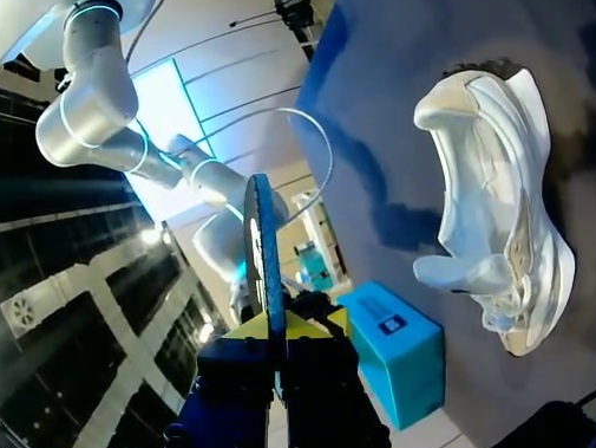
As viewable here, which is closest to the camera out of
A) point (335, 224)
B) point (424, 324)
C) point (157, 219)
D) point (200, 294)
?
point (424, 324)

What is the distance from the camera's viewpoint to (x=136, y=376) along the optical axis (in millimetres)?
2954

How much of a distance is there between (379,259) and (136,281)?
4864mm

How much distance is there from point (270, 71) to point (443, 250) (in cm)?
214.9

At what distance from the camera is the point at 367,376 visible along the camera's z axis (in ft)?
2.319

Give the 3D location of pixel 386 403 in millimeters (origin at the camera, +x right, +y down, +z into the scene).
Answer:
(269, 522, 557)

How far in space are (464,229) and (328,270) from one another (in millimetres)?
1783

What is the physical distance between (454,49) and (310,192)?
1.935m

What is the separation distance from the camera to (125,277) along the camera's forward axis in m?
3.767

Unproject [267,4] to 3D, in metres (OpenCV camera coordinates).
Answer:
(-0.250, -2.163, 1.739)

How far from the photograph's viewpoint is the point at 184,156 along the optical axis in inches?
21.48

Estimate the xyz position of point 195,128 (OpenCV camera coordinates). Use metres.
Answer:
(-0.674, -0.635, 1.470)

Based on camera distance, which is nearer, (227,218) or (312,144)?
(227,218)

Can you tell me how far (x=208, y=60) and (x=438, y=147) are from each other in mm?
2352

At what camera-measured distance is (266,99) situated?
1.985 m

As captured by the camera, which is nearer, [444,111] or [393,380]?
[444,111]

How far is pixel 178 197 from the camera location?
1.651 m

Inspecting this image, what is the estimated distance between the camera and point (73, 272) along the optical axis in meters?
2.562

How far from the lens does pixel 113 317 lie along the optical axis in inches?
121.63

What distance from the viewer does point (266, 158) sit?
2122 mm

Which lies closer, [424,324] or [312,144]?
[424,324]

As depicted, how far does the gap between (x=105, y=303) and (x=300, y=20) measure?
4.650m

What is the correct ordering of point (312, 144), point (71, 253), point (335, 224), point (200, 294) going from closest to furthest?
point (312, 144), point (335, 224), point (71, 253), point (200, 294)
